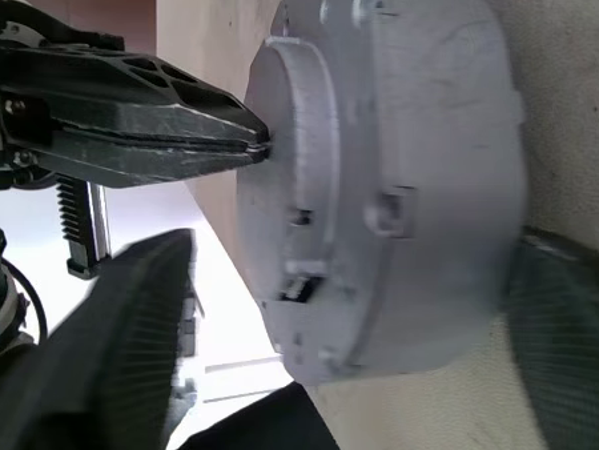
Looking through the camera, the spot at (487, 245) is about 8.9 cm away.
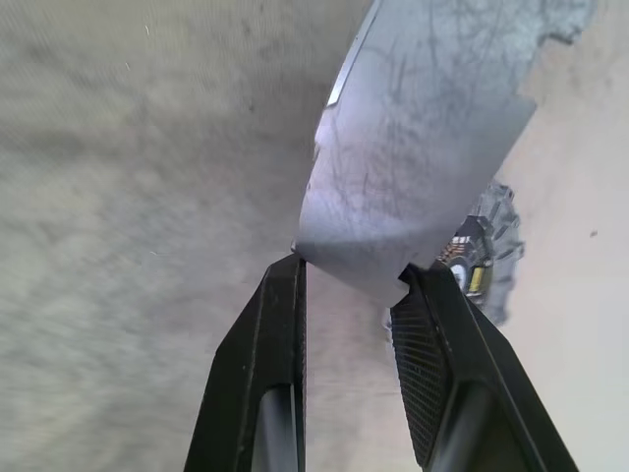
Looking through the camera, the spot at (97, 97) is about 9.5 cm away.
